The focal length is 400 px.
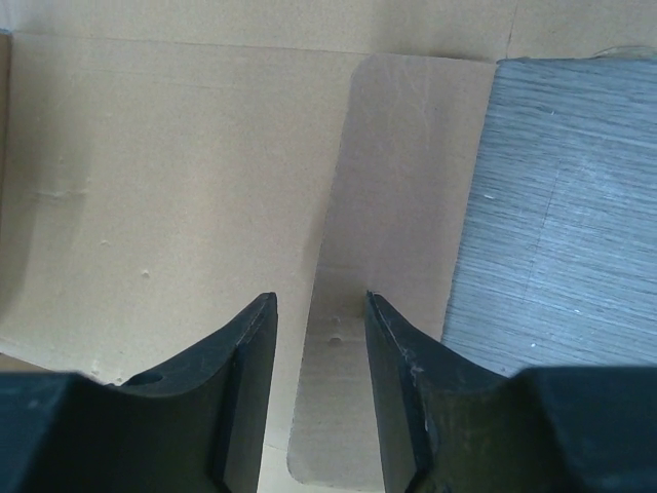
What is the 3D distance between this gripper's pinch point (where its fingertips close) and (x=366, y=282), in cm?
3.1

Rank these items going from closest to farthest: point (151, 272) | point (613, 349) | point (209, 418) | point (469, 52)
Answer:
point (209, 418)
point (469, 52)
point (613, 349)
point (151, 272)

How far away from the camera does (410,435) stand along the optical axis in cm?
6.8

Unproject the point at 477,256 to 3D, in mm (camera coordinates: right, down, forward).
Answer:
(69, 2, 179)

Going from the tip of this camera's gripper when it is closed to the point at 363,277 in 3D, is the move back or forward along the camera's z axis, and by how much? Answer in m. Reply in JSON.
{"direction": "forward", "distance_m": 0.023}

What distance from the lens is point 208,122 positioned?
19.8cm

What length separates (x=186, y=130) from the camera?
0.20 meters

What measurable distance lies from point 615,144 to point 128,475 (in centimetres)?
18.1

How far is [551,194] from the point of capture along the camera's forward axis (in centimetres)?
16.3

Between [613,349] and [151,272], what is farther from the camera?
[151,272]

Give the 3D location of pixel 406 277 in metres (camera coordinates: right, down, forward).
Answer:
(0.035, 0.011, 0.171)

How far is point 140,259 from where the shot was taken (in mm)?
211

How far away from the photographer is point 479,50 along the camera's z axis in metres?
0.15

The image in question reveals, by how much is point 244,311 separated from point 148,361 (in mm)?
122

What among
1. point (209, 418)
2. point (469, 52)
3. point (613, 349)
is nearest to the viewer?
point (209, 418)

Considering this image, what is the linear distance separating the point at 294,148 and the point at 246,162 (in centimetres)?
2.5

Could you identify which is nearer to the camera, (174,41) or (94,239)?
(174,41)

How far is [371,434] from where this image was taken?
0.567 feet

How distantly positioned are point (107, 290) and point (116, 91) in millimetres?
105

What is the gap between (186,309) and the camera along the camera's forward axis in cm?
20.7

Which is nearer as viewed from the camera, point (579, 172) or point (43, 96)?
point (579, 172)

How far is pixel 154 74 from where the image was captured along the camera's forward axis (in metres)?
0.20

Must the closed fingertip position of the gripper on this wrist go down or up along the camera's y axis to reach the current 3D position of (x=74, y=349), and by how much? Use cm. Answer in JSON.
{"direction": "down", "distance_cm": 3.7}

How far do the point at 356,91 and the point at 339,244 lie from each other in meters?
0.06

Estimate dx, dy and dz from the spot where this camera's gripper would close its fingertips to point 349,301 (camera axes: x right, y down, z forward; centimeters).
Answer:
(1.4, 0.4, 2.4)

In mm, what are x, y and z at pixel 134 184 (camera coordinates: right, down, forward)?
(-99, -35, 211)

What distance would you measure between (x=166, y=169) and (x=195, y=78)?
0.156ft
